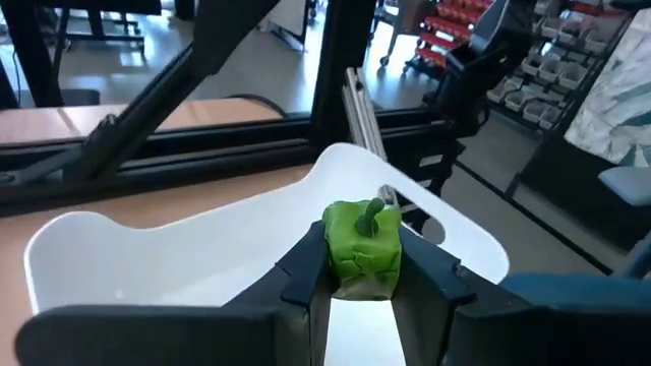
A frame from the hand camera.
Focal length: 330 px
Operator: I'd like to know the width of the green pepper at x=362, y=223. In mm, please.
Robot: About 19 millimetres.
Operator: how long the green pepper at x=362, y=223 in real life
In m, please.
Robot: I'd say 0.028 metres.
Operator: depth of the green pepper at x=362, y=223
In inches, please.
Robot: It's roughly 3.6 inches from the lens.
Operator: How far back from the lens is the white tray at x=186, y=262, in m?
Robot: Approximately 0.207 metres.
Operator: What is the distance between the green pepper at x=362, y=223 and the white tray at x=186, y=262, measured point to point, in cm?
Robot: approx 15.8 centimetres
